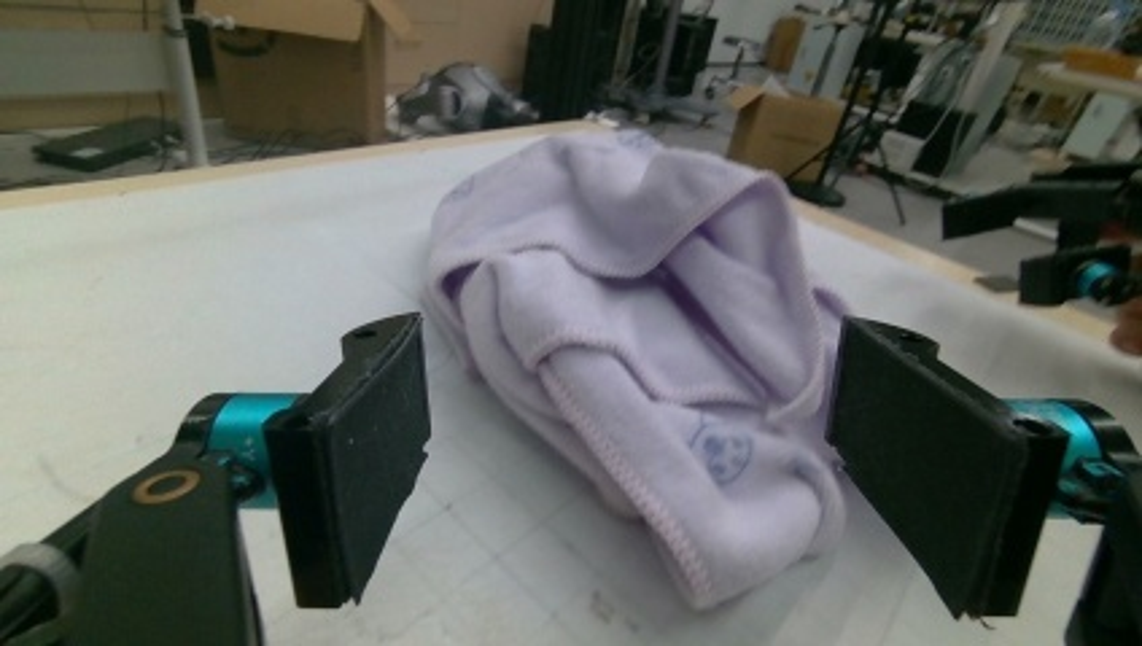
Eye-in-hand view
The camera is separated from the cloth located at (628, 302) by 22.1 cm.
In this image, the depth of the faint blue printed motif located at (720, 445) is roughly 18.1 cm.
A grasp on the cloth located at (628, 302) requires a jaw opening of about 11.9 cm.
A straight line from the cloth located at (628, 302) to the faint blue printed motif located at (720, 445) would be 6.5 cm long.
